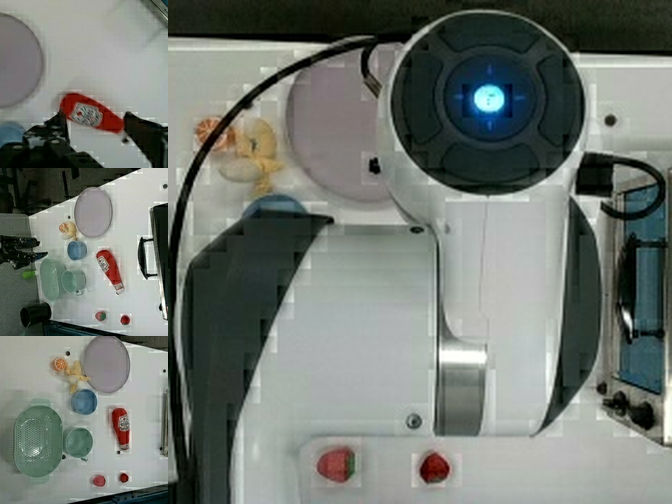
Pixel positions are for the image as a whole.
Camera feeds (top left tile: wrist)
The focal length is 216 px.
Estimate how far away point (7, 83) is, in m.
0.557
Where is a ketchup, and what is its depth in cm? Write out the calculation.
Location: (92, 116)
Endpoints: (88, 126), (96, 101)
Size in the image = √((96 − 88)² + (126 − 101)²) = 26 px
Real size ≈ 6.9 cm
Depth = focal length × real size ÷ size in the image = 216 × 6.9 ÷ 26 = 57.3 cm
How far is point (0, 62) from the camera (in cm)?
55.3
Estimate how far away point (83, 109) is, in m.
0.558
